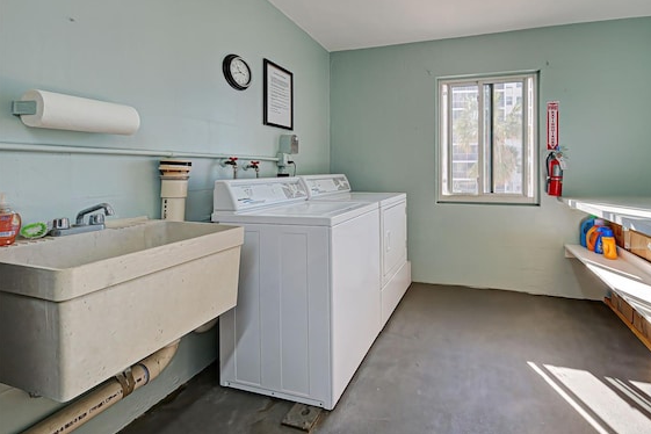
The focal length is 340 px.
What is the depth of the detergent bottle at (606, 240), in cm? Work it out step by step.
Endpoints: (604, 226), (607, 258)
Actual span ≈ 24.9 cm
Apparent span = √((607 - 604)² + (258 - 226)²) = 32 px
Depth = focal length · actual span / apparent span = 340 · 24.9 / 32 = 264.6 cm
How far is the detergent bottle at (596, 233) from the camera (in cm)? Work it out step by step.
Endpoints: (601, 219), (588, 249)
Actual span ≈ 27.3 cm
Apparent span = √((601 - 588)² + (249 - 219)²) = 33 px
Depth = focal length · actual span / apparent span = 340 · 27.3 / 33 = 281.3 cm
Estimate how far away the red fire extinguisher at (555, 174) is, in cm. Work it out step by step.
Endpoints: (554, 151), (553, 196)
Actual span ≈ 39.3 cm
Apparent span = √((554 - 553)² + (196 - 151)²) = 45 px
Depth = focal length · actual span / apparent span = 340 · 39.3 / 45 = 296.9 cm
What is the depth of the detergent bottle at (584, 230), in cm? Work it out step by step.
Endpoints: (591, 215), (580, 245)
Actual span ≈ 27.3 cm
Apparent span = √((591 - 580)² + (245 - 215)²) = 32 px
Depth = focal length · actual span / apparent span = 340 · 27.3 / 32 = 290.1 cm
